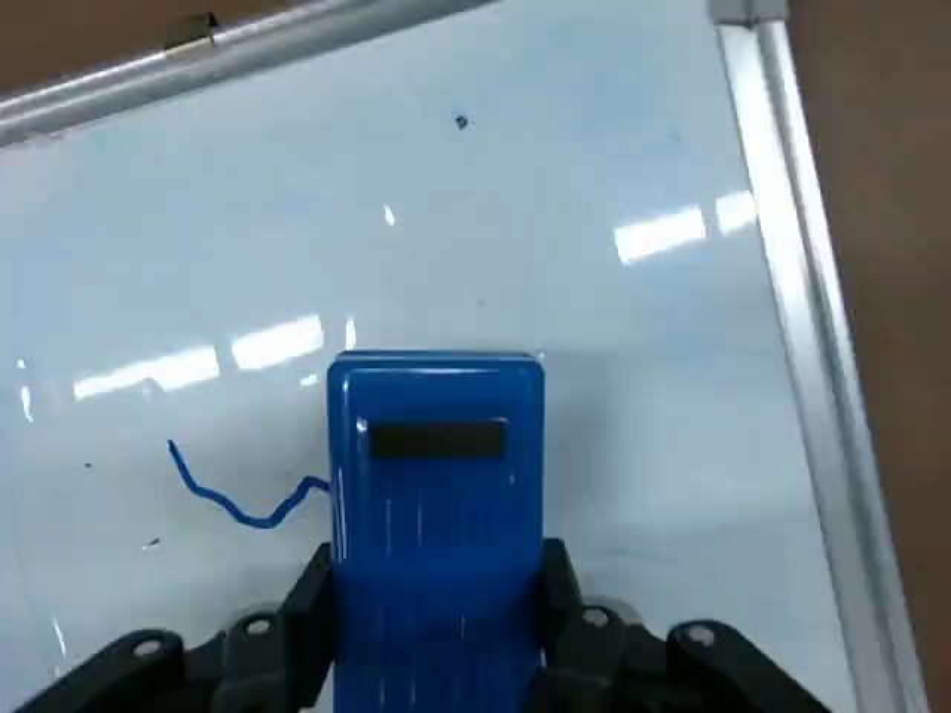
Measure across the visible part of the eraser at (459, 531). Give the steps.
True span ≈ 4.7 cm
Endpoints: (333, 531), (541, 531)
Apparent span = 541 − 333 = 208 px
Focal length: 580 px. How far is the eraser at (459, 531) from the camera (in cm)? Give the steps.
Depth = focal length × true span ÷ apparent span = 580 × 4.7 ÷ 208 = 13.1 cm
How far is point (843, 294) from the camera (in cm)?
16.9
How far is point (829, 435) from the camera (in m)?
0.161
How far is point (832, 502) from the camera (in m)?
0.162
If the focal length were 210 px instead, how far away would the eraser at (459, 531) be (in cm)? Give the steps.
Depth = focal length × true span ÷ apparent span = 210 × 4.7 ÷ 208 = 4.7 cm
